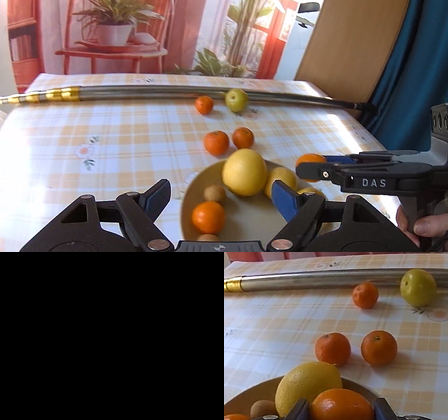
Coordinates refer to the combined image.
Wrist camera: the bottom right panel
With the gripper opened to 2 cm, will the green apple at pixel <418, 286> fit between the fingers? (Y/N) N
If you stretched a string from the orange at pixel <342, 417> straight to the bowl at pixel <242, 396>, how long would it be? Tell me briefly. It's about 16.9 cm.
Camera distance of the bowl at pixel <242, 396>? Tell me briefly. The depth is 26.0 cm.
